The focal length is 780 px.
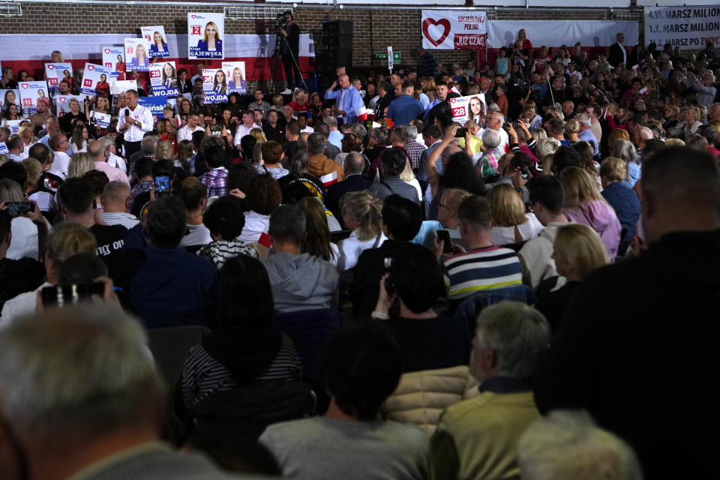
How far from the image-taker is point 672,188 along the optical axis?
2158mm

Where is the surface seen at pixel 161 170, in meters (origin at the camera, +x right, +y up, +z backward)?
(-1.82, 0.64, -7.17)

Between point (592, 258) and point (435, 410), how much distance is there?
119 centimetres

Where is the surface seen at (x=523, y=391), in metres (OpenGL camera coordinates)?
(0.56, -0.52, -2.67)

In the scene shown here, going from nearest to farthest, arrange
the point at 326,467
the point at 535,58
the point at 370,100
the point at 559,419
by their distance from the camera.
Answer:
the point at 559,419
the point at 326,467
the point at 370,100
the point at 535,58

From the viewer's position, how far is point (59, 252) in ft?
13.4

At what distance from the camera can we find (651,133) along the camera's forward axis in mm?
9328

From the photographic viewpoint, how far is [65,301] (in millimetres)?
3393

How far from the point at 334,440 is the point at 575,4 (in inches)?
919

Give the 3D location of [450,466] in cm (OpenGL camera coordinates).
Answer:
(29, -73, -254)

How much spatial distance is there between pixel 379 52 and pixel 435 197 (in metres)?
14.4

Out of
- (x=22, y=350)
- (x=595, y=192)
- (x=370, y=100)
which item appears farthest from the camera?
(x=370, y=100)

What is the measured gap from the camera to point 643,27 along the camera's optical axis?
23812mm

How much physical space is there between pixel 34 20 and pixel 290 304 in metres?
15.2

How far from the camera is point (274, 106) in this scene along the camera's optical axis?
53.0 ft

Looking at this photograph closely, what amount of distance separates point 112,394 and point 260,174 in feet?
15.8

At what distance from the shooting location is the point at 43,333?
48.0 inches

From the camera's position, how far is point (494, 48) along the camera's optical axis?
21.5 meters

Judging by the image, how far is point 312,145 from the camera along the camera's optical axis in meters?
8.11

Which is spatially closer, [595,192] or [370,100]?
[595,192]

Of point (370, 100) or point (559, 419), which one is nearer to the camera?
point (559, 419)

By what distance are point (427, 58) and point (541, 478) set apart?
17.7m

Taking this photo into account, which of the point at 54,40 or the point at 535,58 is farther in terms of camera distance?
the point at 535,58
